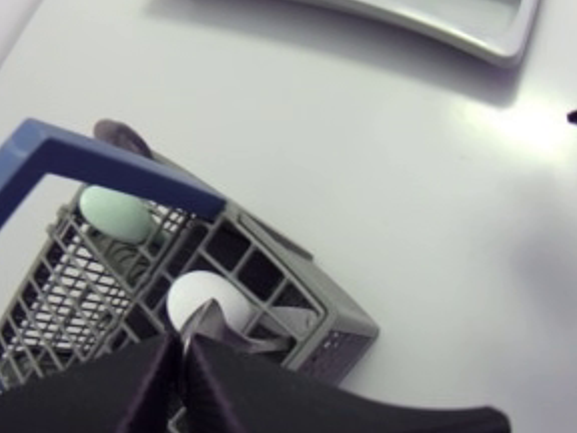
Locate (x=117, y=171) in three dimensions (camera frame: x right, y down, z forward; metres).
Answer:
(-0.052, -0.014, 0.132)

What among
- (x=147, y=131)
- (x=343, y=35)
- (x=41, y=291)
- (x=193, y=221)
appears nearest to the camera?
(x=193, y=221)

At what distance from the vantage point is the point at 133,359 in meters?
0.076

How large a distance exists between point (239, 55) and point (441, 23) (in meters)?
0.174

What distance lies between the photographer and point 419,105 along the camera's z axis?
0.291 meters

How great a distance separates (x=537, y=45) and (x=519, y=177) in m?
0.099

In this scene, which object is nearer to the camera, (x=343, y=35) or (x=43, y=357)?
(x=43, y=357)

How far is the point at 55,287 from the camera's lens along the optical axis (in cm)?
21.4

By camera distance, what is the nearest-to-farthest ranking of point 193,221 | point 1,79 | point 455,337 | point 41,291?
1. point 193,221
2. point 41,291
3. point 455,337
4. point 1,79

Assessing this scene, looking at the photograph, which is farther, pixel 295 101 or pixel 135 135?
pixel 295 101

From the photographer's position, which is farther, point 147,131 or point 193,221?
point 147,131

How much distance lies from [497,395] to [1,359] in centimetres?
28.5

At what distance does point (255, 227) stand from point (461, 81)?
7.69 inches

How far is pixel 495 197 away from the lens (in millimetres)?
257

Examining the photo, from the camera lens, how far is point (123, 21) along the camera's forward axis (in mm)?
442

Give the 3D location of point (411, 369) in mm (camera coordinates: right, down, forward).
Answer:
(75, 87, 249)

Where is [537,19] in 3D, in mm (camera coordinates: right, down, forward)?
(189, -137, 271)

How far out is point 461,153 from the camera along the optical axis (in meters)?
0.272

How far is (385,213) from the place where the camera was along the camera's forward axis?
0.922ft

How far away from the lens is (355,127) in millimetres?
305

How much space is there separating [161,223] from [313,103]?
0.170m

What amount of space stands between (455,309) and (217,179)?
0.193m

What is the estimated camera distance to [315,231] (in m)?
0.296
